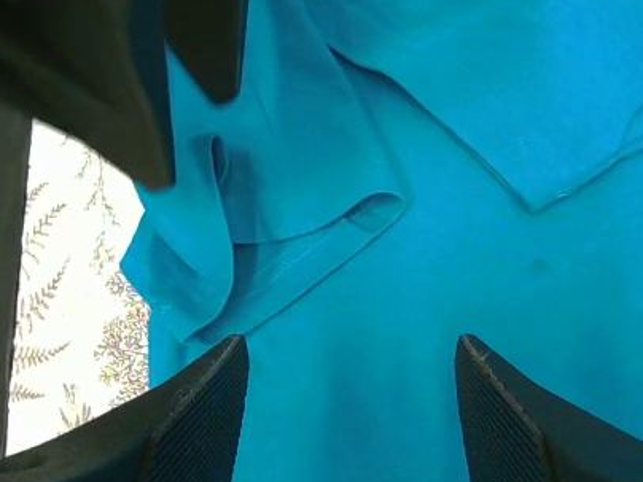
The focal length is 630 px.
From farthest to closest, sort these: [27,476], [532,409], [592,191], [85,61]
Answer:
1. [592,191]
2. [85,61]
3. [532,409]
4. [27,476]

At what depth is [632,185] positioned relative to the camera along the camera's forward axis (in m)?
0.209

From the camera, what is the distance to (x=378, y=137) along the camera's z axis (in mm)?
256

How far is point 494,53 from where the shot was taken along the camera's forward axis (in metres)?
0.240

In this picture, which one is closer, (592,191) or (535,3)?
(592,191)

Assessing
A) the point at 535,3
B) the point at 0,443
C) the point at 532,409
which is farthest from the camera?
the point at 0,443

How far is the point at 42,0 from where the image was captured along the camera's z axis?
0.156 metres

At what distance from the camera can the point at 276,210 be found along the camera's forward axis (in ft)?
0.864

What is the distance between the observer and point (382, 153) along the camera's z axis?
0.822ft

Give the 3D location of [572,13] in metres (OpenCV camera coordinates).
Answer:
(0.093, -0.085, 0.230)

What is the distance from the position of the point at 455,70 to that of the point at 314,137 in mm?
63

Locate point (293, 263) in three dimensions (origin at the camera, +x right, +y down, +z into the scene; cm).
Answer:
(-1.1, 0.9, 25.7)

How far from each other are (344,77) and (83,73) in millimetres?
122

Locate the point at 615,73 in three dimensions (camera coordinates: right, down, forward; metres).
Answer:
(0.104, -0.059, 0.218)

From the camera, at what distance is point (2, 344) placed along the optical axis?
1.054 ft

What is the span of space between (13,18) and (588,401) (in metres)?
0.200

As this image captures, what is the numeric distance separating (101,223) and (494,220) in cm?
19.1

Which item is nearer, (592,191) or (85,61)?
(85,61)

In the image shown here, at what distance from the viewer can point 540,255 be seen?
21.7cm

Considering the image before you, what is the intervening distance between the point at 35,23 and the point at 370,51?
139mm

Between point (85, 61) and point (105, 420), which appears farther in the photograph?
point (85, 61)

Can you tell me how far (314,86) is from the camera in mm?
270

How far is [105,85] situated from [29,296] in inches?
7.35
